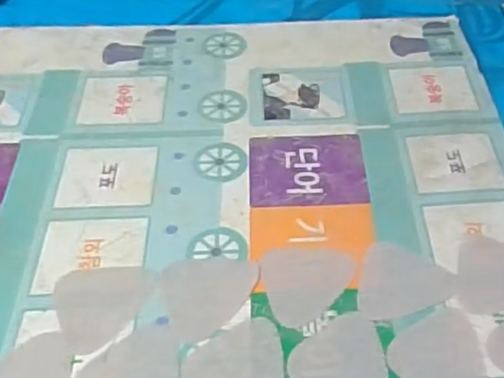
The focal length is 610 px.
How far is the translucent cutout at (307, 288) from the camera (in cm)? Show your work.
Edge pixels: (259, 272), (355, 272)
Actual size ≈ 6.2 cm
Size in pixels = 355 - 259 = 96 px
Distance = focal length * actual size / size in pixels = 610 * 6.2 / 96 = 39.4 cm
